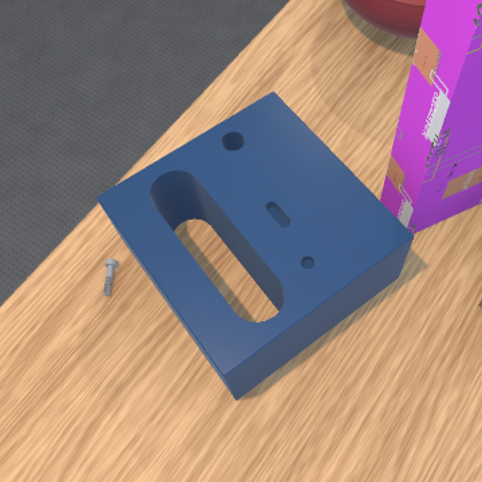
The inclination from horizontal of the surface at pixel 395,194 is 90°.
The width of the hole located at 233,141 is 1 centimetre.
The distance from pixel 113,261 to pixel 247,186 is 8 centimetres.
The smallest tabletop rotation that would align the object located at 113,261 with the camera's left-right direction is 87°.
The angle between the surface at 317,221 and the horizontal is 0°.
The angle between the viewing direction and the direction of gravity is 27°.
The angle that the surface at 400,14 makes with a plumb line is 8°.
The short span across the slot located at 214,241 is 2 centimetres.
